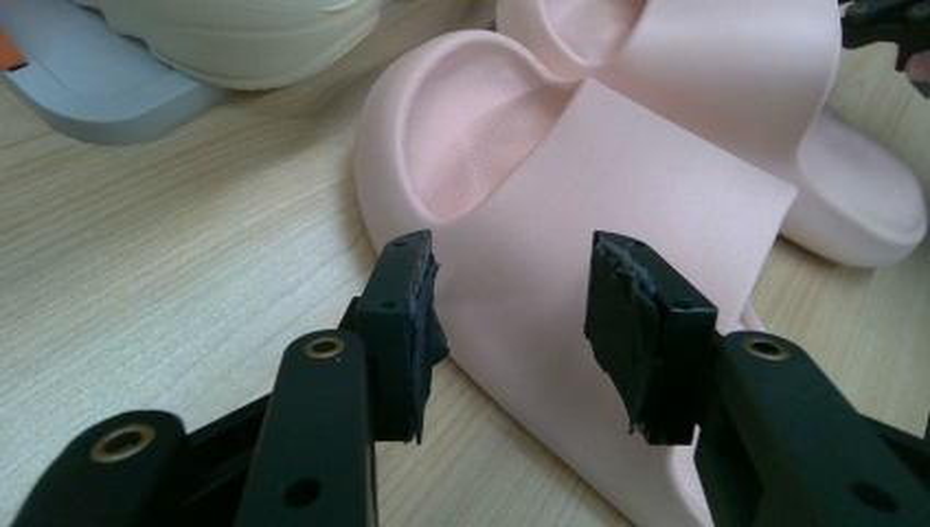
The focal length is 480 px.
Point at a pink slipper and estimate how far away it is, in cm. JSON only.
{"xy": [501, 128], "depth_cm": 18.7}
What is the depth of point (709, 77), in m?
0.181
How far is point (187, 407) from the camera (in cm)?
13.5
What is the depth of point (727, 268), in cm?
11.0
